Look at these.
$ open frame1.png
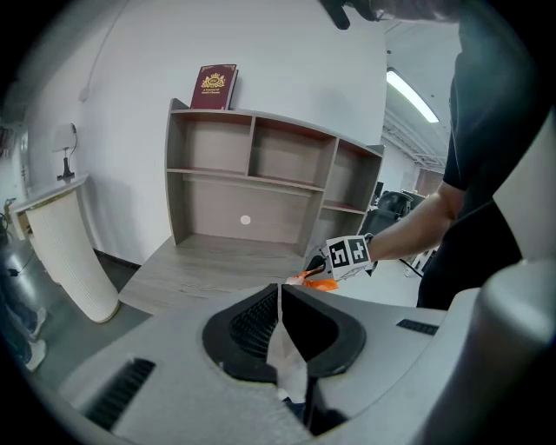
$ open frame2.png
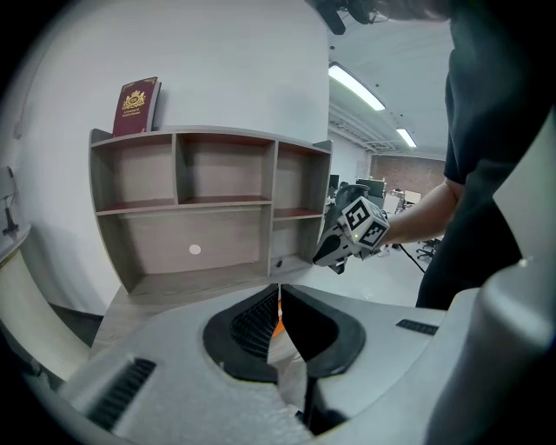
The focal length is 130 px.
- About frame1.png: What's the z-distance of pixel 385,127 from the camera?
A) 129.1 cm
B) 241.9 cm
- B) 241.9 cm
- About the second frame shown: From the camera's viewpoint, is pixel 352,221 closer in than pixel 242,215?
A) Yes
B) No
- A) Yes
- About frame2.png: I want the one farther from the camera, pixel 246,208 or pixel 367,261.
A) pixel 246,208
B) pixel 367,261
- B) pixel 367,261
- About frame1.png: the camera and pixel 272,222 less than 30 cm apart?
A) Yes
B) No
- B) No
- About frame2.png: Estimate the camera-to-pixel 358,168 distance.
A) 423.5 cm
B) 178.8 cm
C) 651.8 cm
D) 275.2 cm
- A) 423.5 cm
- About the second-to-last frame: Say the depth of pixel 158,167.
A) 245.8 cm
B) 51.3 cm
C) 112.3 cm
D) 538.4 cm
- B) 51.3 cm
